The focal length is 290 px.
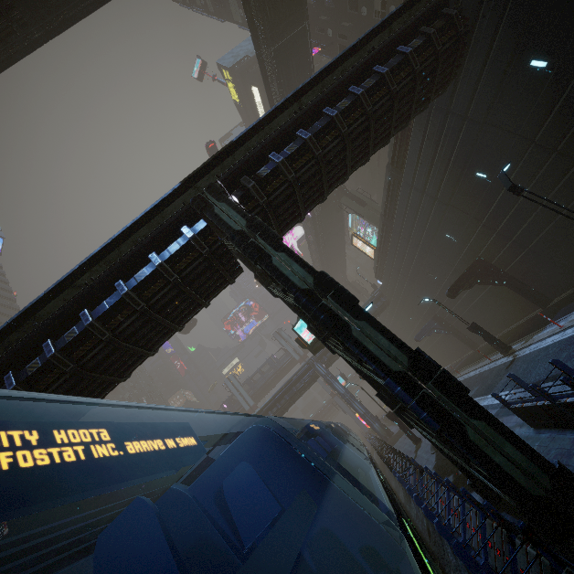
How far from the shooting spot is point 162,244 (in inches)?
378

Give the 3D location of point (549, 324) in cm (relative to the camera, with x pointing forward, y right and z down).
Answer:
(1521, 1356, 194)

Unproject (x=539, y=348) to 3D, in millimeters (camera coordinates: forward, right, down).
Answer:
(13680, 11728, 2852)

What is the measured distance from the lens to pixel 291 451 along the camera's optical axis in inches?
180

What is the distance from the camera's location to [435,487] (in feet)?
29.7

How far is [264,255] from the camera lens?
8.54 m

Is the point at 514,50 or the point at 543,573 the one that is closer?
the point at 543,573

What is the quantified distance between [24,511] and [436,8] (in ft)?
58.3

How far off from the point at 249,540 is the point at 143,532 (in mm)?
1916

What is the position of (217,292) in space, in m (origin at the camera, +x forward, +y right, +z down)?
(11.30, -2.71, 0.22)

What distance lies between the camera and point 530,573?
4308 millimetres

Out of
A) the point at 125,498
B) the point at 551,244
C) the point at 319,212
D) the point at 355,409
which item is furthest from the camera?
the point at 125,498

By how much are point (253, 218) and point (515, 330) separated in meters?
21.6

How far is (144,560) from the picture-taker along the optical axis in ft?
5.31

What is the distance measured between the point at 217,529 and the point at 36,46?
26.8 m

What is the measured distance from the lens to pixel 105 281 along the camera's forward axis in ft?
30.1

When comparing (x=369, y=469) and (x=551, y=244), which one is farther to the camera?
(x=551, y=244)

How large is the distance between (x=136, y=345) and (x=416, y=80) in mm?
14456

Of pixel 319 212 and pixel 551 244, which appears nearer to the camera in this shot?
pixel 551 244

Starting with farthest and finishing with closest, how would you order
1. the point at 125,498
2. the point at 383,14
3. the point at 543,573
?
1. the point at 125,498
2. the point at 383,14
3. the point at 543,573

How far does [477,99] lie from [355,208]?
2108 cm

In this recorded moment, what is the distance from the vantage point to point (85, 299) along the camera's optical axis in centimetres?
904

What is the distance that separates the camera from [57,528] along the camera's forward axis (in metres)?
36.9
